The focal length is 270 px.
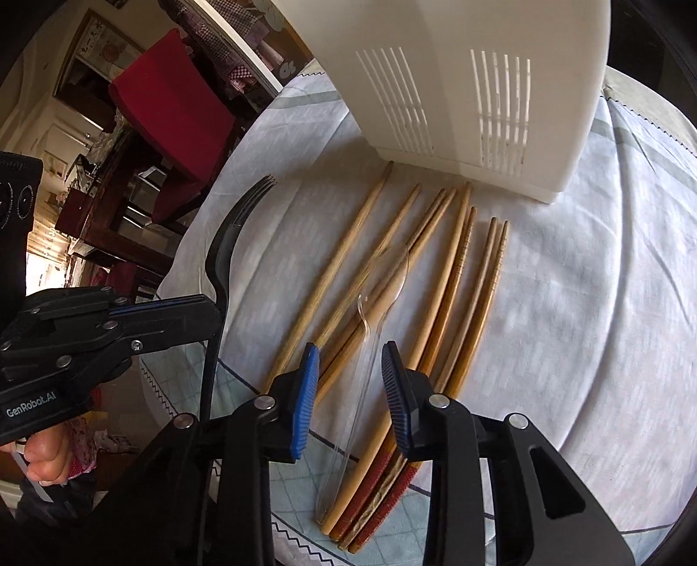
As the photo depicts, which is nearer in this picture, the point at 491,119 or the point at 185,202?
the point at 491,119

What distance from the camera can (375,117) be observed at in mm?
136

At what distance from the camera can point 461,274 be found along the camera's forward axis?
13.6 centimetres

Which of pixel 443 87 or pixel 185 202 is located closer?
pixel 443 87

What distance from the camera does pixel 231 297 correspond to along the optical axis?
0.682ft

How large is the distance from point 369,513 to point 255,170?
0.306 m

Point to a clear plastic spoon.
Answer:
(370, 322)

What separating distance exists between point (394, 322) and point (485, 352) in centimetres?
5.3

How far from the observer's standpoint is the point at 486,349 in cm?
12.2

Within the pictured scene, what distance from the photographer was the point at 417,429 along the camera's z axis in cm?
7.0

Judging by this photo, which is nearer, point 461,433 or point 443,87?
point 461,433

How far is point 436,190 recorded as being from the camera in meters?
0.157

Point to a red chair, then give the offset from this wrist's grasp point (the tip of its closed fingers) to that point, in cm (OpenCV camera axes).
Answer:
(174, 113), offset (-59.1, -63.6, 50.9)

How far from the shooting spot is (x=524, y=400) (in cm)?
10.6

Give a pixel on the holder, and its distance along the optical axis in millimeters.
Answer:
(479, 87), 78 millimeters

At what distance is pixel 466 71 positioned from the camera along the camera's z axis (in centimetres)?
7.3

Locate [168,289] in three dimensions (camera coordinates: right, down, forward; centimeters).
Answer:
(-20.5, 0.2, 26.2)

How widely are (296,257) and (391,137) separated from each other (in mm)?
105

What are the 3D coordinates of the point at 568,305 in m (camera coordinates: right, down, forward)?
(0.119, 0.010, 0.107)

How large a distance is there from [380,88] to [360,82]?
0.011 metres
